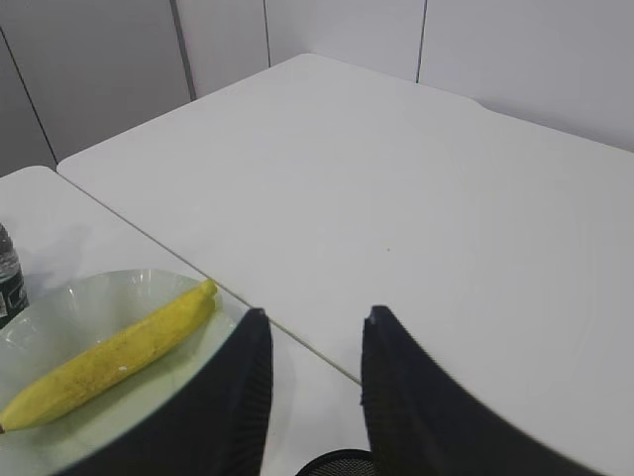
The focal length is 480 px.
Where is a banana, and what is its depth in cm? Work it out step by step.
Location: (80, 379)
Edge pixels: (99, 344), (120, 380)
Span in pixels = sqrt((120 - 99)^2 + (380 - 344)^2) = 42 px
Physical span ≈ 3.6 cm
Distance = focal length * physical span / span in pixels = 480 * 3.6 / 42 = 41.1 cm
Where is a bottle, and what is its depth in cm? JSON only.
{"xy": [14, 301], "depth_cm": 46.4}
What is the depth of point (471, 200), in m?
0.652
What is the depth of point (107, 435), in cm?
40.8
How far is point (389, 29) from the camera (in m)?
0.950
